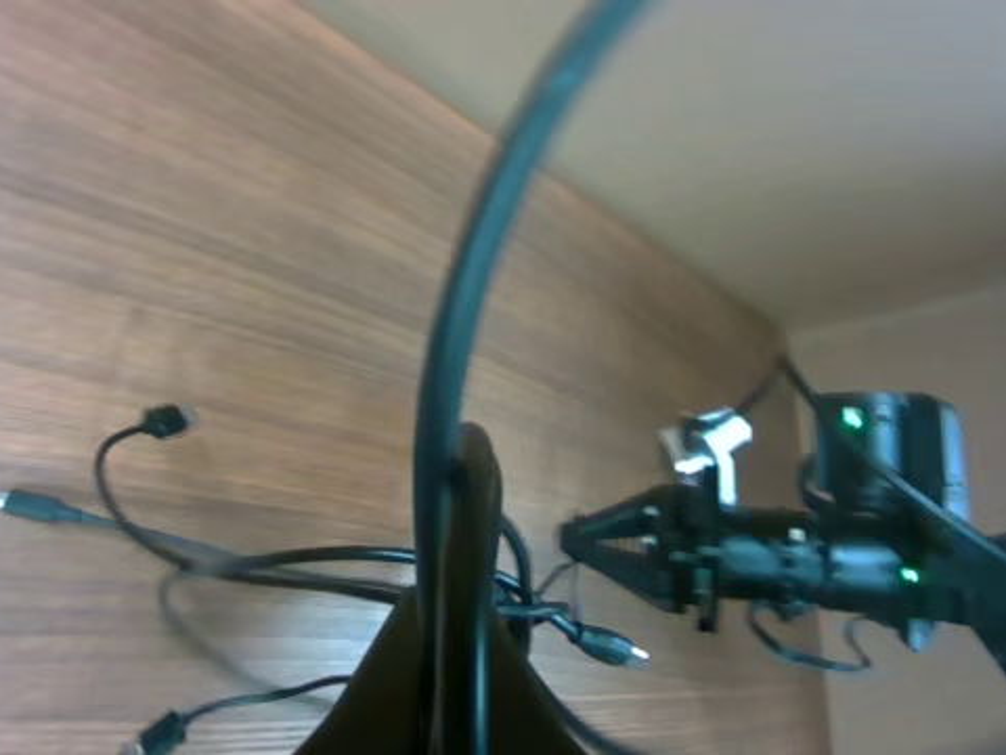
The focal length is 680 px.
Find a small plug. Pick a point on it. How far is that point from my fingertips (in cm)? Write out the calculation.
Where the fingertips would meet: pixel (445, 620), depth ≈ 9.5 cm
Small plug: pixel (168, 418), depth ≈ 39.6 cm
Ahead = object depth − fingertip depth = 39.6 − 9.5 = 30.1 cm
Right of the fingertips ≈ -16.5 cm
Down from the fingertips ≈ -1.1 cm
Total distance = √(ahead² + right² + down²) = √(30.1² + (-16.5)² + (-1.1)²) = 34.3 cm
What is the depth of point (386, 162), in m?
0.555
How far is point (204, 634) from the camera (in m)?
0.385
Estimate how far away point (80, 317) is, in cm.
37.5
